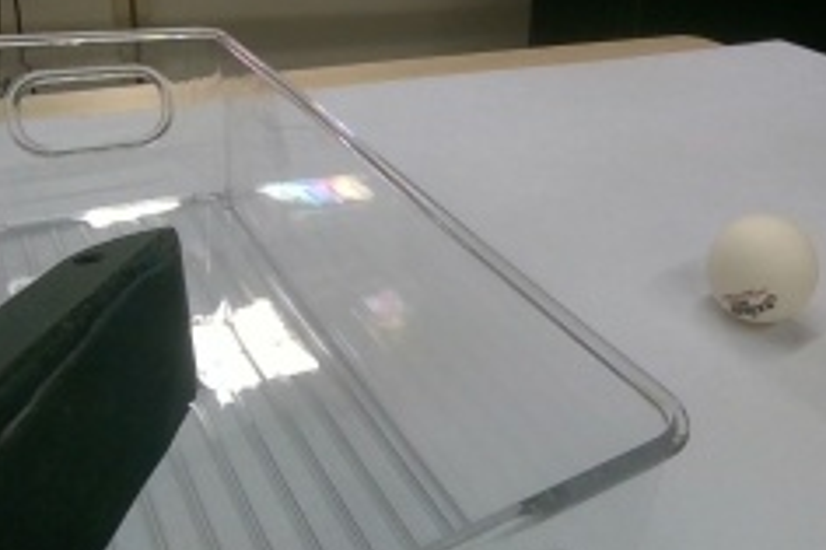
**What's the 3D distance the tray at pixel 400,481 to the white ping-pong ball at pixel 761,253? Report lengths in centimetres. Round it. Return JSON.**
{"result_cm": 15}

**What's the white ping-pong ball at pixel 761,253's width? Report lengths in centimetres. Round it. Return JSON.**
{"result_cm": 4}

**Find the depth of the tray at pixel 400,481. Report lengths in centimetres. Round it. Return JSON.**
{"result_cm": 20}

